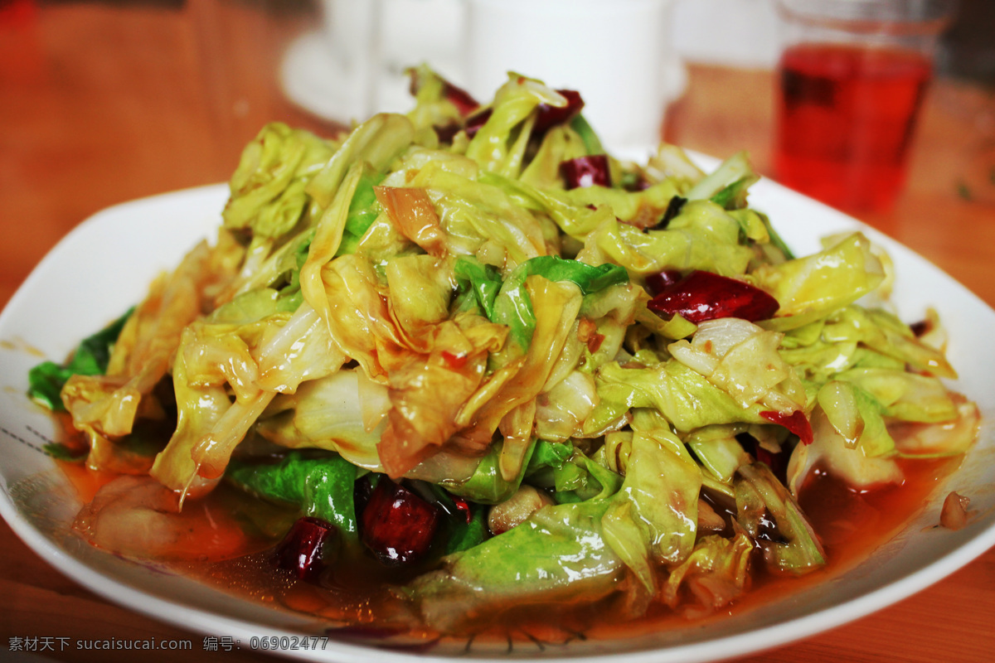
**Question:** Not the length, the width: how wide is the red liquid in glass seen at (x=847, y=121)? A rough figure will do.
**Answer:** ~6 cm

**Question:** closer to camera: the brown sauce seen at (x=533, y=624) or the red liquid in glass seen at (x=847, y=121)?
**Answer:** the brown sauce

